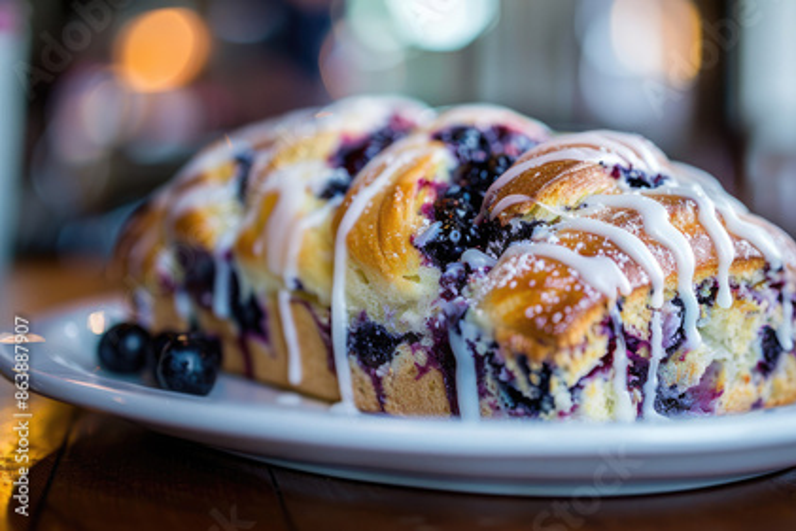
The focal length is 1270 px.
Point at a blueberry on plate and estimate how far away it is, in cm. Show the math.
Position in the image: (190, 363)
Opposite edges: (157, 380), (218, 348)
Span in pixels = sqrt((218 - 157)^2 + (380 - 348)^2) = 69 px
Real span ≈ 1.6 cm
Depth = focal length * real span / span in pixels = 1270 * 1.6 / 69 = 29.4 cm
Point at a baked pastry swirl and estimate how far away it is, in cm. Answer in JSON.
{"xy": [475, 269], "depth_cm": 28.4}
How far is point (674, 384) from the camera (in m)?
0.273
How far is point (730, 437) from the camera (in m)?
0.225
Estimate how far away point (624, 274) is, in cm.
26.1
